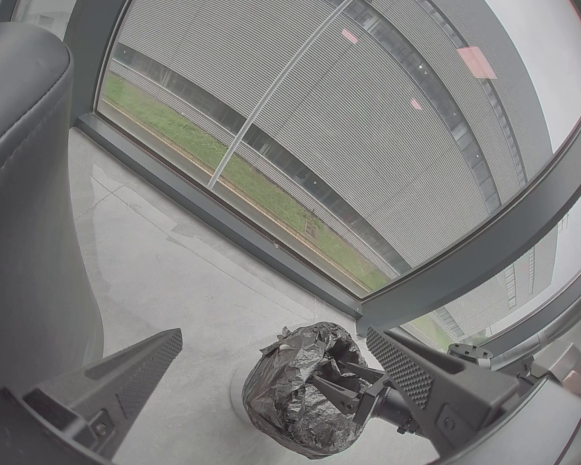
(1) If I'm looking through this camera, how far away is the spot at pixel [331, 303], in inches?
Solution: About 30.6 in
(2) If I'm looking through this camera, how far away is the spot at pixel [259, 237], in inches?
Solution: About 26.8 in
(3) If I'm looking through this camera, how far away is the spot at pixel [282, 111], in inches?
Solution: About 17.7 in
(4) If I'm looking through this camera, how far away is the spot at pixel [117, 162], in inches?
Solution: About 18.7 in
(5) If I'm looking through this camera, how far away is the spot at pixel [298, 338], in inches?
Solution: About 11.7 in
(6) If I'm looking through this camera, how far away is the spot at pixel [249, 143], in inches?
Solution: About 20.1 in
